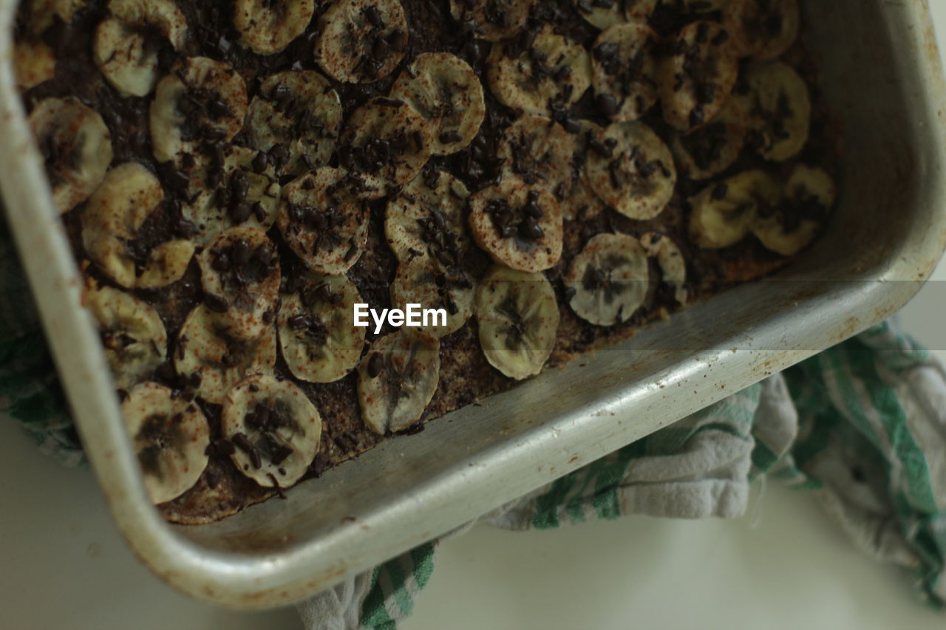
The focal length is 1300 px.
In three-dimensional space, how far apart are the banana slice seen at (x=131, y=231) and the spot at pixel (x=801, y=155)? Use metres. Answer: 0.232 metres
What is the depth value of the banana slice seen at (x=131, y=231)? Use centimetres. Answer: 35.8 centimetres
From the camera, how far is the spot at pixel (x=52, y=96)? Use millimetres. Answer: 348 millimetres
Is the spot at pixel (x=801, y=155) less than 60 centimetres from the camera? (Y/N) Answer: Y
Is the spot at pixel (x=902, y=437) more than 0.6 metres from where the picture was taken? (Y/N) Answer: N
